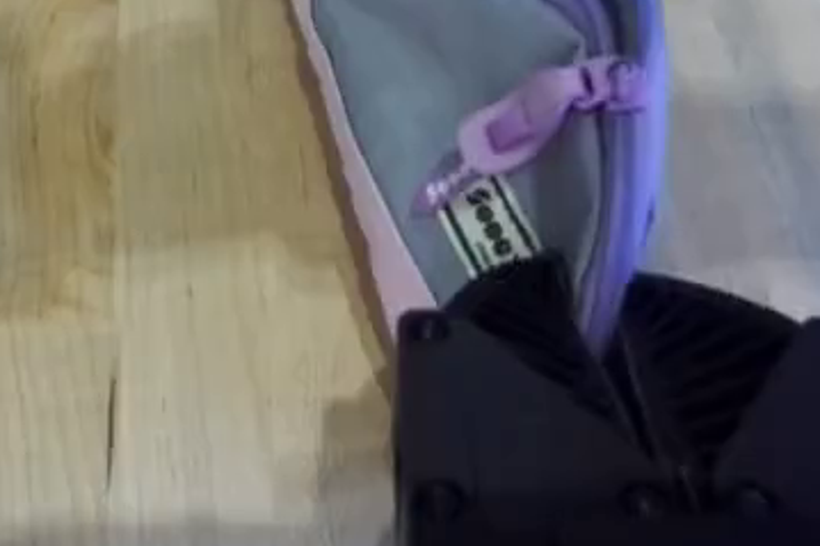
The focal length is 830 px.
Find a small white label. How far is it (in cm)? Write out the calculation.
Pixel: (485, 220)
Endpoints: (453, 246), (520, 210)
Size in the image = sqrt((520 - 453)**2 + (246 - 210)**2) = 76 px
Physical size ~ 1.8 cm
Distance from the camera = focal length * physical size / size in the image = 830 * 1.8 / 76 = 19.7 cm
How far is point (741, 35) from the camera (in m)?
0.332
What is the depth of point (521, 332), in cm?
16.8
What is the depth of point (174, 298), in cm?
25.3
